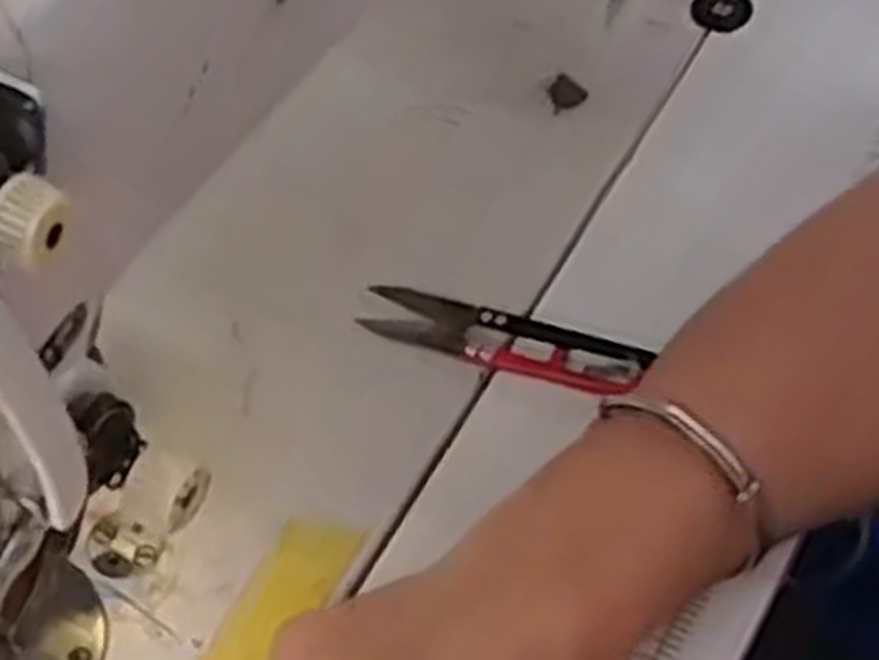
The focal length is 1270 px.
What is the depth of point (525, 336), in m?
0.429
